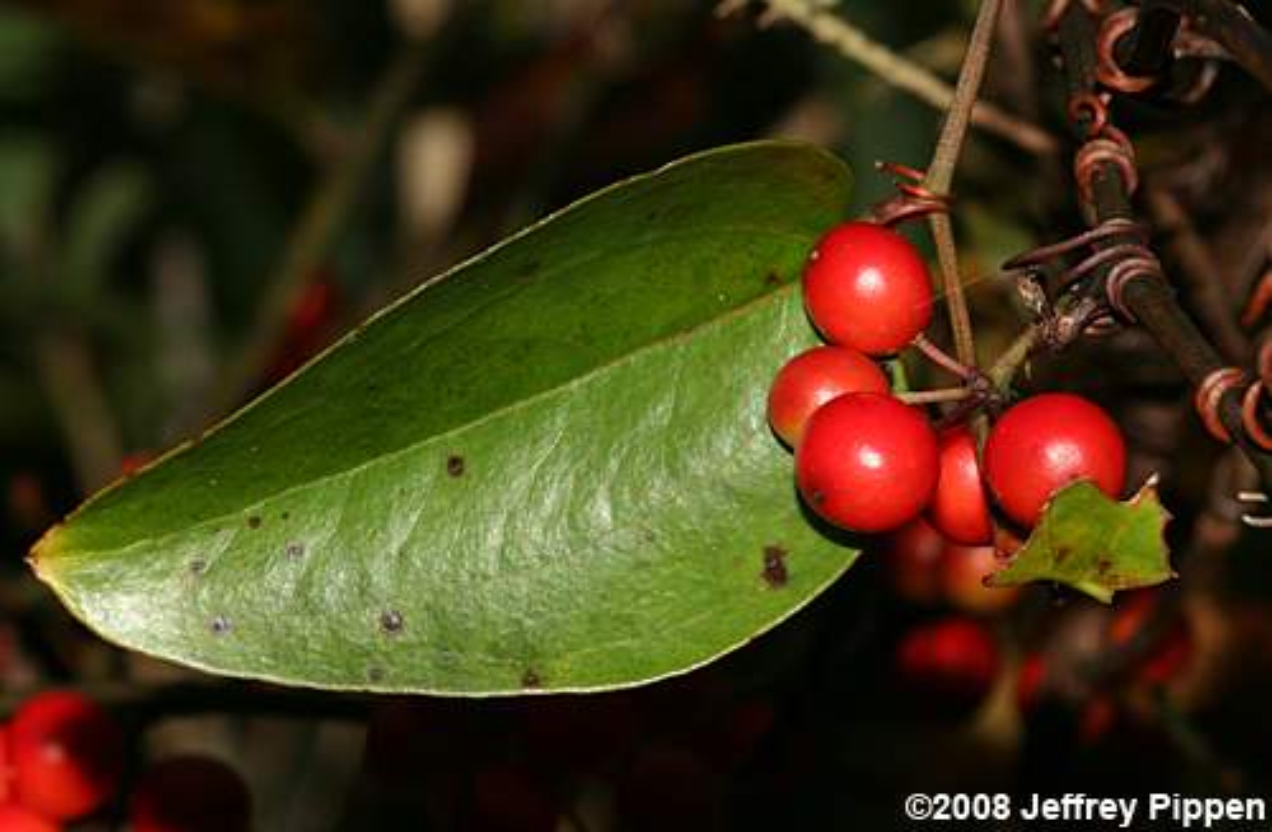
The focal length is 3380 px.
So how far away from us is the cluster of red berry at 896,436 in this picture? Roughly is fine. Approx. 8 in.
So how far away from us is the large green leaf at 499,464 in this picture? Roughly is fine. Approx. 9 in.
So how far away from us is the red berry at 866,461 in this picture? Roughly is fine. Approx. 8 in.
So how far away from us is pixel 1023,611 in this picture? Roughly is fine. Approx. 13 in.
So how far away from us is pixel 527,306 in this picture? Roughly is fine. Approx. 9 in.
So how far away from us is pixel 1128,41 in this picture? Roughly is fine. Approx. 9 in.
